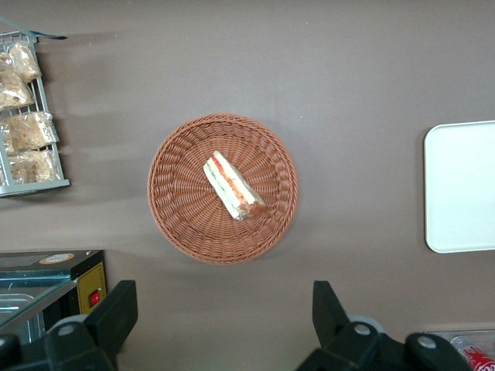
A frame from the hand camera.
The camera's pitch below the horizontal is 84°.
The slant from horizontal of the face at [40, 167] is 14°.
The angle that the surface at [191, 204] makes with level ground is 2°.
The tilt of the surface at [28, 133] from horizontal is 12°.
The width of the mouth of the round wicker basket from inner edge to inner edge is 27 centimetres.
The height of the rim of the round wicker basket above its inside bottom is 5 centimetres.
